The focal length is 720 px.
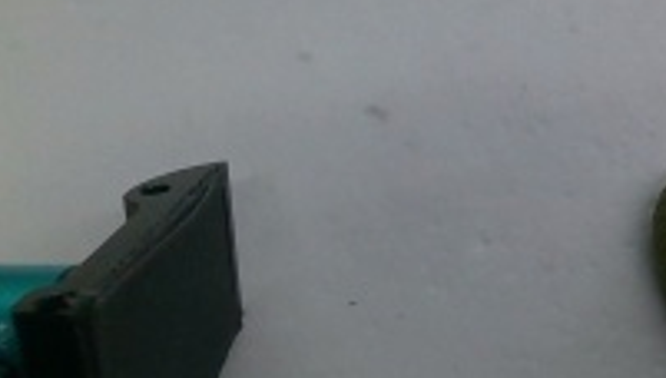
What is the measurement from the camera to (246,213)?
11.0cm

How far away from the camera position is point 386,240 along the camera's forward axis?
0.347 ft

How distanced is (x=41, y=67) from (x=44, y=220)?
2.8 centimetres

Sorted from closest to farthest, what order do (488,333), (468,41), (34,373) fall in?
1. (34,373)
2. (488,333)
3. (468,41)

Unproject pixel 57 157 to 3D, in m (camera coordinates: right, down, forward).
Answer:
(-0.042, -0.005, 0.117)

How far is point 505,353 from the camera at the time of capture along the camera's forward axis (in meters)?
0.097

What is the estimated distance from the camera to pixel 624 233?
10.2 centimetres

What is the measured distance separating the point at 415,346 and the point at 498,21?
58 mm

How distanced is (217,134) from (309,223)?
0.071 feet

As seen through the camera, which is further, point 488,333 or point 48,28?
point 48,28

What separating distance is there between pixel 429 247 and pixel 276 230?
23mm

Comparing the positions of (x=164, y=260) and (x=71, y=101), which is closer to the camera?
(x=164, y=260)

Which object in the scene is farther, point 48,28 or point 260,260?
point 48,28

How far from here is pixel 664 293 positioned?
9.8cm

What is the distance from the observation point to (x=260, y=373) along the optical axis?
3.92 inches

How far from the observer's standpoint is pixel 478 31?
12.0 centimetres

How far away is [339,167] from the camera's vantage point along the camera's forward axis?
0.112 m

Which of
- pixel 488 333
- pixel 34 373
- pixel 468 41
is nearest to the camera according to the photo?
pixel 34 373

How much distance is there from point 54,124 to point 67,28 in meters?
0.019

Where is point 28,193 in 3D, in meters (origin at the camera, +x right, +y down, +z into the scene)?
(-0.045, 0.001, 0.115)

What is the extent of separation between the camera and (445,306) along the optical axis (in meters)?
0.101

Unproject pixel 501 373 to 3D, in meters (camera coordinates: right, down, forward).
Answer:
(0.023, 0.025, 0.096)

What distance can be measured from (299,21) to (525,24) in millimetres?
39
